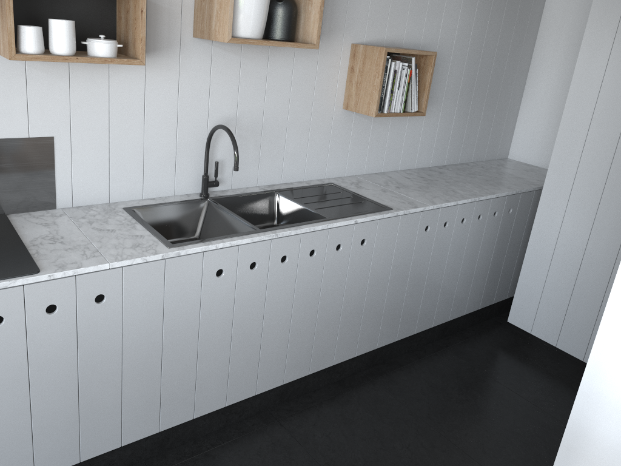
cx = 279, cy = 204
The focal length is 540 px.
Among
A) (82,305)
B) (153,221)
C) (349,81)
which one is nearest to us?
(82,305)

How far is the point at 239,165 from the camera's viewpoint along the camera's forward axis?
2.64m

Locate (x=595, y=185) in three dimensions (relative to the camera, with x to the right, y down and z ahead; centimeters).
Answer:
(163, -9, 277)

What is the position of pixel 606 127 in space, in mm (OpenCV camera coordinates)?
(1645, -389, 2701)

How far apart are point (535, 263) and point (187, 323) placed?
6.91 ft

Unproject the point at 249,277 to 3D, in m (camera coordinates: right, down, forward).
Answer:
(-0.12, 0.29, 2.14)

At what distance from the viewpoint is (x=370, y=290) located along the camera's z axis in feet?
8.65

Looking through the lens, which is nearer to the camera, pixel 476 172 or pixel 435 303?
pixel 435 303

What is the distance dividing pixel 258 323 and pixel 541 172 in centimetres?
252

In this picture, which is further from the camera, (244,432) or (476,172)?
(476,172)

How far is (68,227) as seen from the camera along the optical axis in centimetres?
200

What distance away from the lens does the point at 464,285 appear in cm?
316

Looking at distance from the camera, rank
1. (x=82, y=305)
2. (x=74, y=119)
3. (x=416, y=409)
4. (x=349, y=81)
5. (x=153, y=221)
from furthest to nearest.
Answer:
1. (x=349, y=81)
2. (x=416, y=409)
3. (x=153, y=221)
4. (x=74, y=119)
5. (x=82, y=305)

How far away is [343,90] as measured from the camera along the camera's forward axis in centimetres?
288

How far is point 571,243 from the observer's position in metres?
2.90

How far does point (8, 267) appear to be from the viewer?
5.42ft

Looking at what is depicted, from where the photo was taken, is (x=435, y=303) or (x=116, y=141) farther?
(x=435, y=303)

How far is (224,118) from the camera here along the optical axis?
2500mm

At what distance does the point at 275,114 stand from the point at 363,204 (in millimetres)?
627

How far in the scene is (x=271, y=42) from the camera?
219cm

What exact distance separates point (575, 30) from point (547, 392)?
235 cm

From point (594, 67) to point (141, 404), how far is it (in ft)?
8.70

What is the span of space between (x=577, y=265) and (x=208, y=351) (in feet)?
6.73
